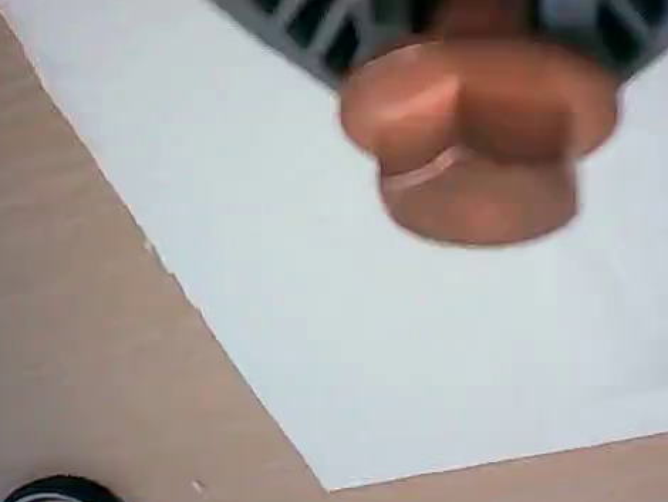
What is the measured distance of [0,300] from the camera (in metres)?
0.243

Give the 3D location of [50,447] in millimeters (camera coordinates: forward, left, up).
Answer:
(248, 111, -77)

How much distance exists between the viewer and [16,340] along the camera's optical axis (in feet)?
0.811

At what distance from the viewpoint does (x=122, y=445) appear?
0.832 feet

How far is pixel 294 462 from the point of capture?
0.835 feet

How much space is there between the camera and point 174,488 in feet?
0.828

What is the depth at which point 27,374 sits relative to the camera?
0.250 meters

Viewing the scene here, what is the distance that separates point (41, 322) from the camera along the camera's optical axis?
0.805 feet

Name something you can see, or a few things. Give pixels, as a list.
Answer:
- copper bolt (478, 142)

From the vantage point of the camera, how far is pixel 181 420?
0.253 m
